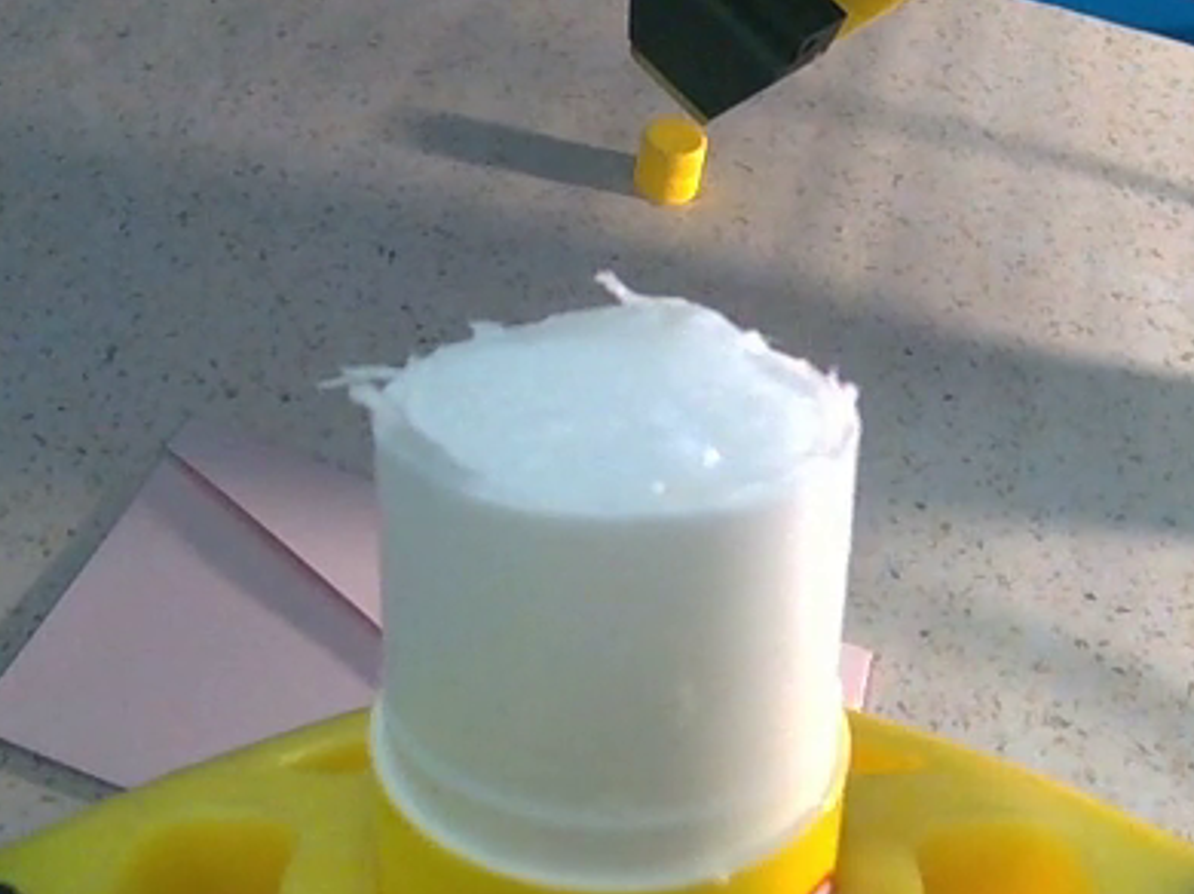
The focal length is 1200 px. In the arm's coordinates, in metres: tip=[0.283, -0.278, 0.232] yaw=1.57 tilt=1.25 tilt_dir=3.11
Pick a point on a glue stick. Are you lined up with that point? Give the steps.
Glue stick: pixel (613, 522)
Spot straight below the gripper: (600, 770)
Offset right in the picture ≈ -0.004 m
Offset up in the picture ≈ -0.010 m (as if seen from straight overhead; perspective puts the point's pixel above the landing spot)
Picture right, in the arm's axes = (cos(yaw), sin(yaw)) = (cos(1.57), sin(1.57)) = (0.001, 1.000)
Picture up, in the arm's axes = (-sin(yaw), cos(yaw)) = (-1.000, 0.001)
Move = offset right × picture right + offset up × picture up = -0.004 × (0.001, 1.000) + (-0.010) × (-1.000, 0.001) = (0.010, -0.004) m
Goal = tip + move = (0.283, -0.278) + (0.010, -0.004) = (0.293, -0.282) m
Length of the move = √(0.010² + (-0.004)²) = 0.011 m
Lined up (within 0.02 m)? 0.011 < 0.02, so yes
